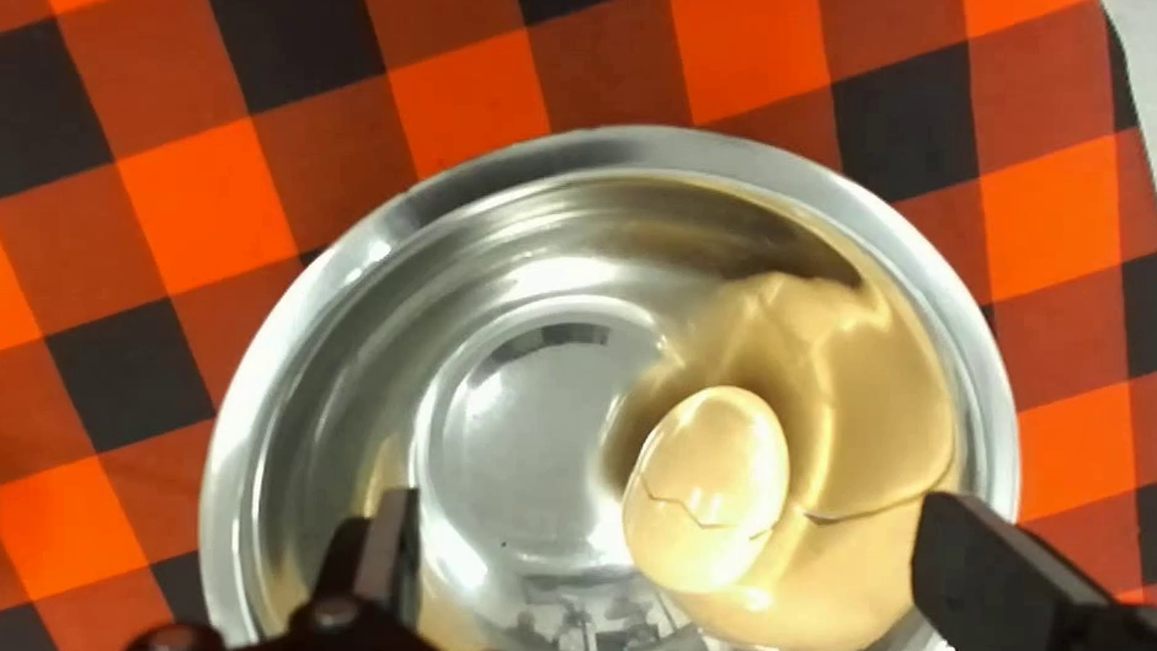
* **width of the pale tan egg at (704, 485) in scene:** 5 cm.
